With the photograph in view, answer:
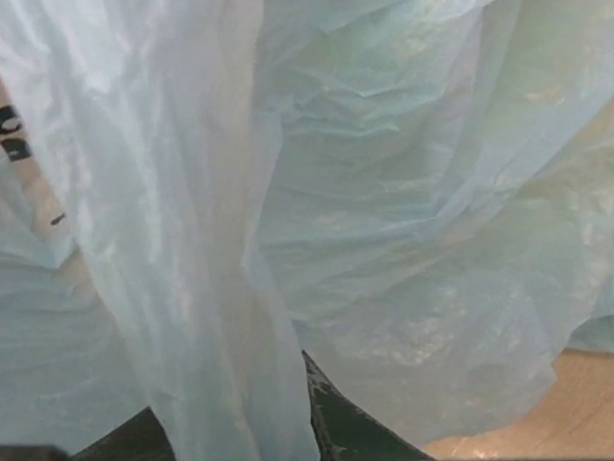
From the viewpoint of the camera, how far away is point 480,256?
18.2 cm

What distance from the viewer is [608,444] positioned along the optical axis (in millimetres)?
213

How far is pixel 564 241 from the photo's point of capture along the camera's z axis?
0.186 metres

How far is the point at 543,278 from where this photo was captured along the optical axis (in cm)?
18.6

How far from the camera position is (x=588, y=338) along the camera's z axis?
214 mm

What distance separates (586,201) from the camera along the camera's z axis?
185 mm

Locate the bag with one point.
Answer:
(445, 161)

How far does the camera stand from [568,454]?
0.714ft
